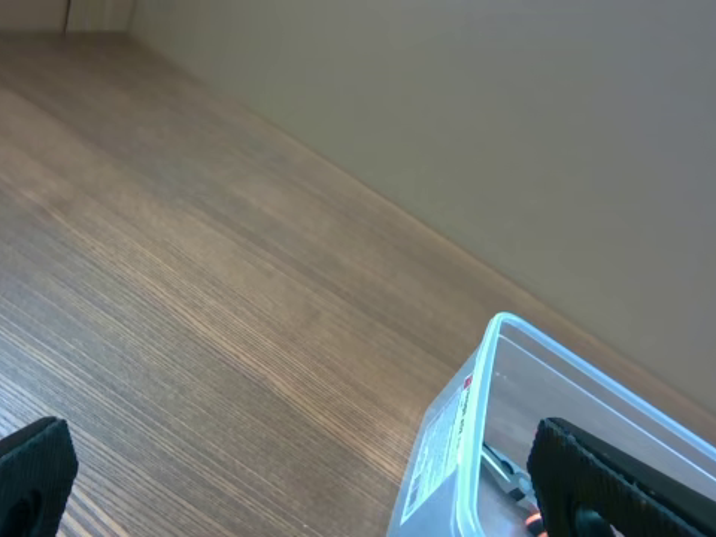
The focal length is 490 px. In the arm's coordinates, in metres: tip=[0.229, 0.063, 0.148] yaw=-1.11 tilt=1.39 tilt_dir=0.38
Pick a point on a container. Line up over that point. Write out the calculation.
Container: at (522, 382)
Where the gripper would land: below the picture
Error right in the picture ≈ 0.208 m
Error up in the picture ≈ 0.159 m
Picture right, in the arm's axes = (cos(yaw), sin(yaw)) = (cos(-1.11), sin(-1.11)) = (0.445, -0.896)
Picture up, in the arm's axes = (-sin(yaw), cos(yaw)) = (0.896, 0.445)
Move = error right * picture right + error up * picture up = 0.208 * (0.445, -0.896) + 0.159 * (0.896, 0.445) = (0.235, -0.116) m
New position = tip + move = (0.229, 0.063) + (0.235, -0.116) = (0.464, -0.053) m
Length of the move = sqrt(0.235^2 + (-0.116)^2) = 0.262 m
Lined up before moving (within 0.02 m)? 0.262 >= 0.02, so no
